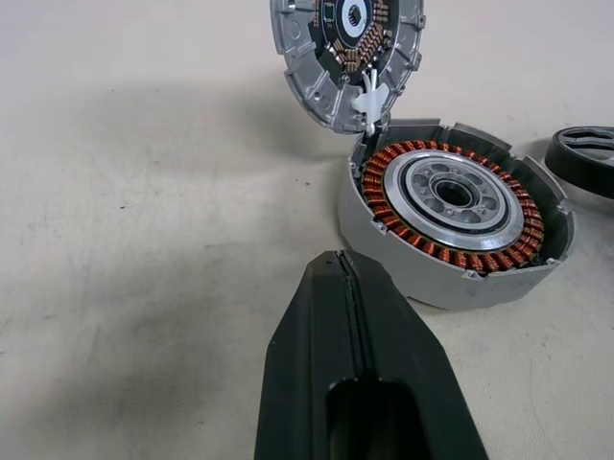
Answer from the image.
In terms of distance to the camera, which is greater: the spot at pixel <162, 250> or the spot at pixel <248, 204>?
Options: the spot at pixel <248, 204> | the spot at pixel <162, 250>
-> the spot at pixel <248, 204>
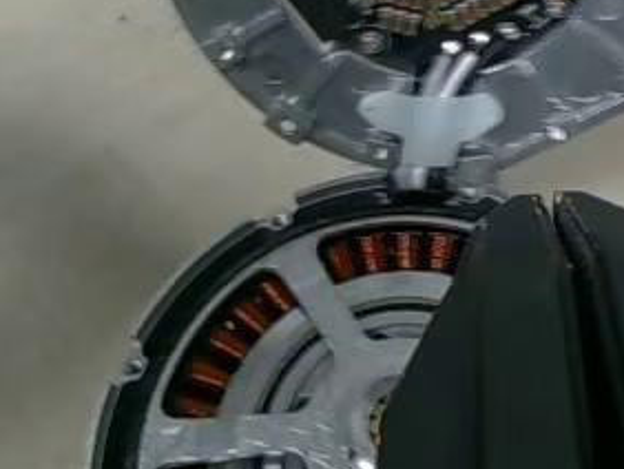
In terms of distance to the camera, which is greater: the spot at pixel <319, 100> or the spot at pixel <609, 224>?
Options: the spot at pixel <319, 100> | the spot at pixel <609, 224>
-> the spot at pixel <319, 100>
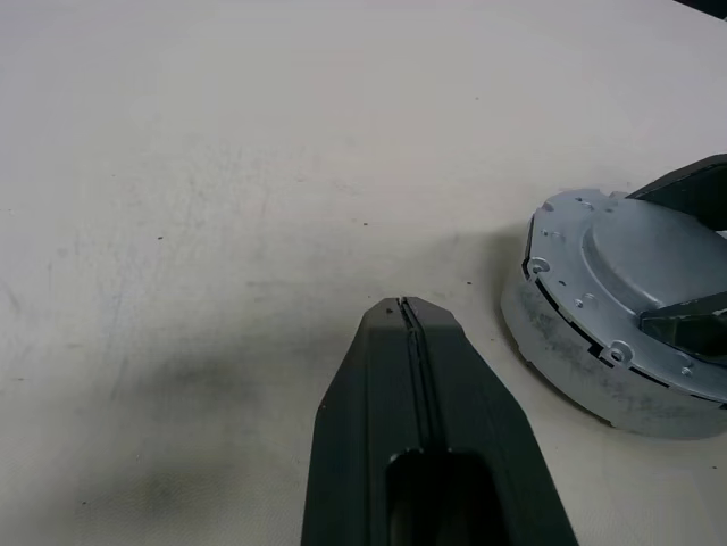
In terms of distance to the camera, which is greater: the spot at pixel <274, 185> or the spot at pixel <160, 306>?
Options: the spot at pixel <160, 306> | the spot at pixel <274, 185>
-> the spot at pixel <274, 185>
